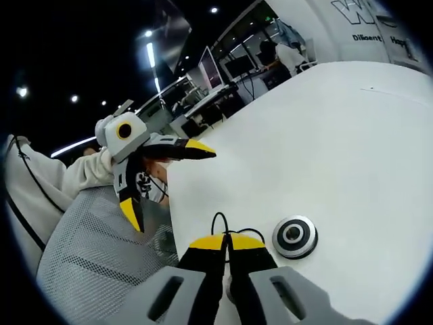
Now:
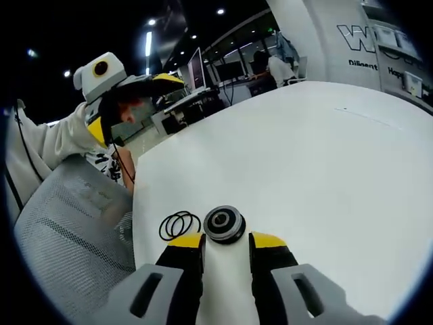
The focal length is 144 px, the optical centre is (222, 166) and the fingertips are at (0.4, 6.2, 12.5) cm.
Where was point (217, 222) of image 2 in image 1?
[289, 237]
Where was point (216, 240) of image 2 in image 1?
[288, 257]
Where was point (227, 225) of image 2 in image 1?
[301, 241]
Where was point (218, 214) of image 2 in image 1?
[290, 227]
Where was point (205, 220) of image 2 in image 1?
[273, 234]
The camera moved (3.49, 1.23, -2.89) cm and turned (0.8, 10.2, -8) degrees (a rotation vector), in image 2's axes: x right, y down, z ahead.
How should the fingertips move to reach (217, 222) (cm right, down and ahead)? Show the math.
Match in image 1: (289, 237)
Lens distortion: too large to triangulate
Depth by eye ~ 14.1 cm
Right of the camera ~ -0.5 cm
Down from the camera ~ 5.8 cm
From the fingertips = (right, down, depth) - fingertips = (-0.5, 5.8, 14.1) - (0.4, 6.2, 12.5) = (-0.9, -0.4, 1.6) cm
Between the fingers? no
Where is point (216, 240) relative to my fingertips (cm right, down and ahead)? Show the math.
Match in image 1: (288, 257)
Lens distortion: too large to triangulate
Depth by eye ~ 13.5 cm
Right of the camera ~ -0.6 cm
Down from the camera ~ 7.7 cm
From the fingertips = (right, down, depth) - fingertips = (-0.6, 7.7, 13.5) - (0.4, 6.2, 12.5) = (-1.0, 1.5, 1.0) cm
Between the fingers? maybe
